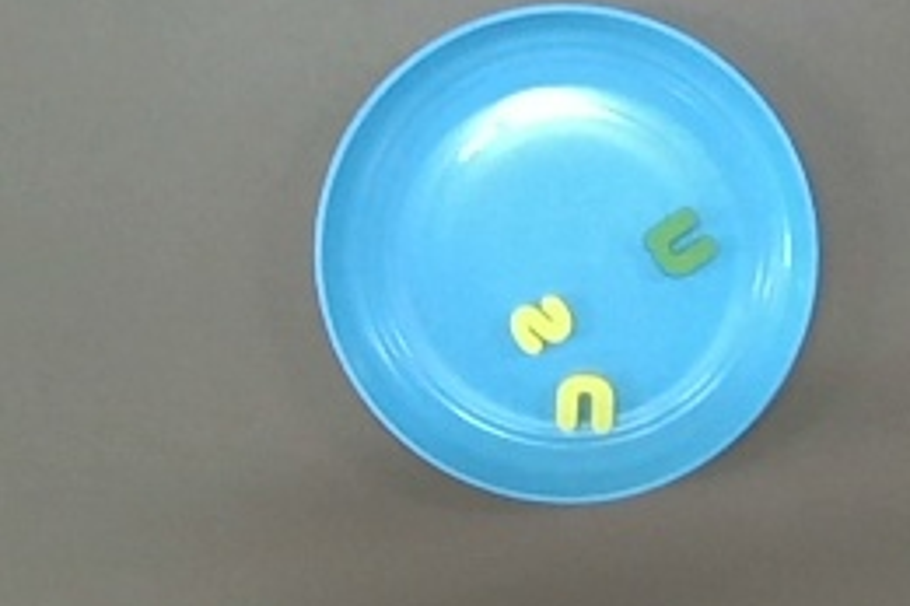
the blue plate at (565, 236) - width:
19.8 cm
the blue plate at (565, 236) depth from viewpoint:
55.3 cm
